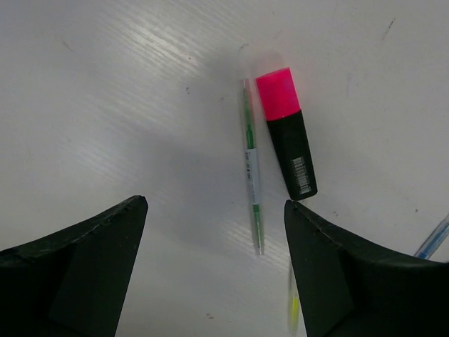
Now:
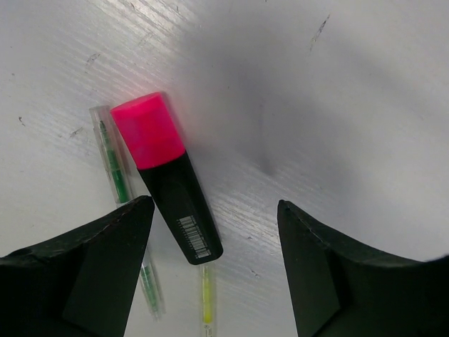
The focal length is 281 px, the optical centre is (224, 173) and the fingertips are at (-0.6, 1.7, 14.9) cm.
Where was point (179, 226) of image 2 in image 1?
[292, 165]
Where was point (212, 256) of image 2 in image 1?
[312, 192]
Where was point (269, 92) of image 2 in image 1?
[354, 69]
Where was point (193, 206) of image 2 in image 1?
[302, 150]
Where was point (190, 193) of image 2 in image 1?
[302, 139]
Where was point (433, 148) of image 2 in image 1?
out of view
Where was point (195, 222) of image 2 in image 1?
[303, 162]
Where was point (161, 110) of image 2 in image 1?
[287, 80]
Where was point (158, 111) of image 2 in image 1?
[285, 80]
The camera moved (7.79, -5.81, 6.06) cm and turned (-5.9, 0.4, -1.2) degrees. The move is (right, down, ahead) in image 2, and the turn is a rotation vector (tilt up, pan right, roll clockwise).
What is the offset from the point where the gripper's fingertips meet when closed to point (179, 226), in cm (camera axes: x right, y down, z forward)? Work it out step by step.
In image 1: (292, 165)
Lens distortion: small
Without the rotation = (292, 165) rotated by (5.9, -0.4, 1.2) degrees = (291, 137)
Parallax in x = 291 − 179 = 112 px
Pixels from centre = 291 − 224 = 67 px
Depth = (focal length × move right − pixels from centre × move ahead) ÷ parallax = (281 × 7.79 − 67 × 6.06) ÷ 112 = (2188.99 − 406.02) ÷ 112 = 1782.97 ÷ 112 = 15.9 cm
Right of the camera = (x − centre x) × depth ÷ focal length = (179 − 224) × 15.9 ÷ 281 = -2.5 cm
Down from the camera = (y − centre y) × depth ÷ focal length = (226 − 173) × 15.9 ÷ 281 = 3.0 cm
Offset = (right, down, depth) − fingertips = (-2.5, 3.0, 15.9) − (-0.6, 1.7, 14.9) = (-1.9, 1.3, 1.0) cm
Is that point where the fingertips would close? maybe
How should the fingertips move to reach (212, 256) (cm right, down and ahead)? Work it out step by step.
In image 1: (312, 192)
Lens distortion: small
Without the rotation = (312, 192) rotated by (5.9, -0.4, 1.2) degrees = (310, 165)
Parallax in x = 310 − 212 = 98 px
Pixels from centre = 310 − 224 = 86 px
Depth = (focal length × move right − pixels from centre × move ahead) ÷ parallax = (281 × 7.79 − 86 × 6.06) ÷ 98 = (2188.99 − 521.16) ÷ 98 = 1667.83 ÷ 98 = 17.0 cm
Right of the camera = (x − centre x) × depth ÷ focal length = (212 − 224) × 17.0 ÷ 281 = -0.7 cm
Down from the camera = (y − centre y) × depth ÷ focal length = (256 − 173) × 17.0 ÷ 281 = 5.0 cm
Offset = (right, down, depth) − fingertips = (-0.7, 5.0, 17.0) − (-0.6, 1.7, 14.9) = (-0.1, 3.3, 2.1) cm
Is that point where the fingertips would close? no
